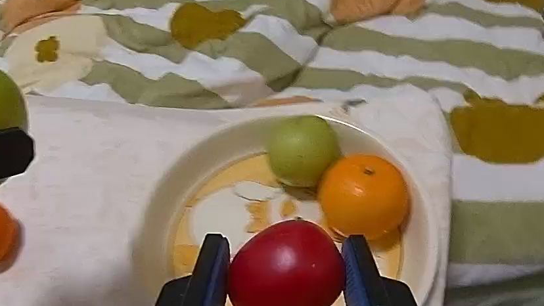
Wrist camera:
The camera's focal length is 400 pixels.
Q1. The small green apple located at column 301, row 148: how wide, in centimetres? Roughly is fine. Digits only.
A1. 5

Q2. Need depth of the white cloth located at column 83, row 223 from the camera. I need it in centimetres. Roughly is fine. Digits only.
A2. 30

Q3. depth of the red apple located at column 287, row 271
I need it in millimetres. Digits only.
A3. 107

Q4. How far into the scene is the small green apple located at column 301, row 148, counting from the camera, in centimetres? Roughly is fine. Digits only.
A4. 27

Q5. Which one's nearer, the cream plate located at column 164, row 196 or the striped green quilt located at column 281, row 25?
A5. cream plate

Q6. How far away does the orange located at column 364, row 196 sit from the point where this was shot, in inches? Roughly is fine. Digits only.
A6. 10

